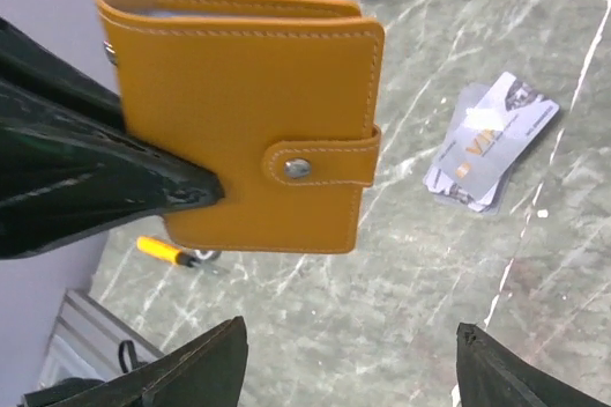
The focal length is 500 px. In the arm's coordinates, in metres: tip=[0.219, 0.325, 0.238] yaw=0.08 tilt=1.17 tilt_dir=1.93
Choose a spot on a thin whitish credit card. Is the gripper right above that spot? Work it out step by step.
Thin whitish credit card: at (506, 120)
Where the gripper would land: (549, 356)
Gap right in the picture ~ -0.013 m
Gap up in the picture ~ 0.170 m
Picture right, in the arm's axes = (cos(yaw), sin(yaw)) = (cos(0.08), sin(0.08)) = (0.997, 0.080)
Picture up, in the arm's axes = (-sin(yaw), cos(yaw)) = (-0.080, 0.997)
Move = gap right * picture right + gap up * picture up = -0.013 * (0.997, 0.080) + 0.170 * (-0.080, 0.997) = (-0.027, 0.168) m
New position = tip + move = (0.219, 0.325) + (-0.027, 0.168) = (0.192, 0.493) m
Distance to move = sqrt((-0.027)**2 + 0.168**2) = 0.170 m
Lined up (within 0.02 m)? 0.170 >= 0.02, so no
